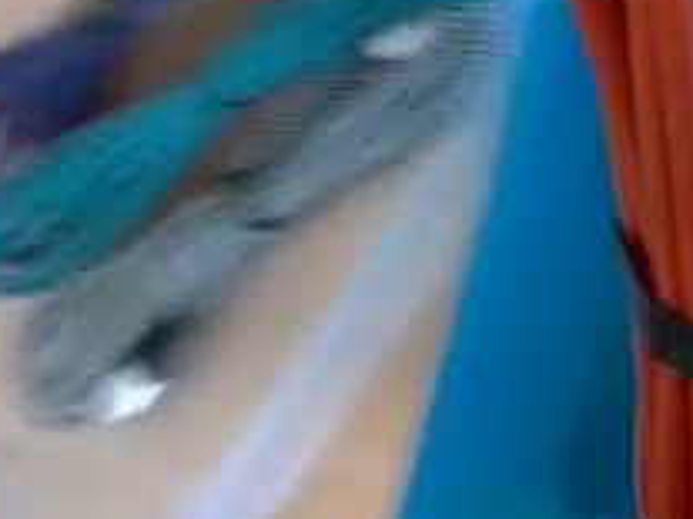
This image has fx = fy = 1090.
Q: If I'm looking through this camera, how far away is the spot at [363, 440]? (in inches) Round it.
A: 10in
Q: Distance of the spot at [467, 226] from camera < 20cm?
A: Nope
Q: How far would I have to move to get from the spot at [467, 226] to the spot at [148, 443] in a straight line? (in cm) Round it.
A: 11cm
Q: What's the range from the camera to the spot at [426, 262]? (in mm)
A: 249mm
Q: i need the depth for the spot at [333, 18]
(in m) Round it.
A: 0.24m
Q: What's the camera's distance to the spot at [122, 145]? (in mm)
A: 272mm
